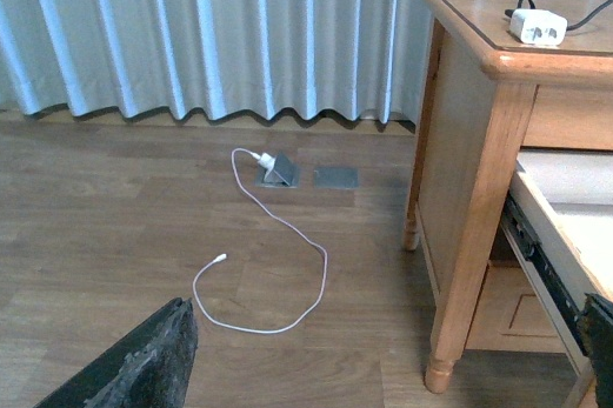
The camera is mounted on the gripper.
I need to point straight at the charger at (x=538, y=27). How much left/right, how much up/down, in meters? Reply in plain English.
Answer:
You'd go 0.174 m right and 0.012 m up.
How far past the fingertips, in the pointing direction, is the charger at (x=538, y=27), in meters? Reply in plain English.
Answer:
About 0.372 m along the axis.
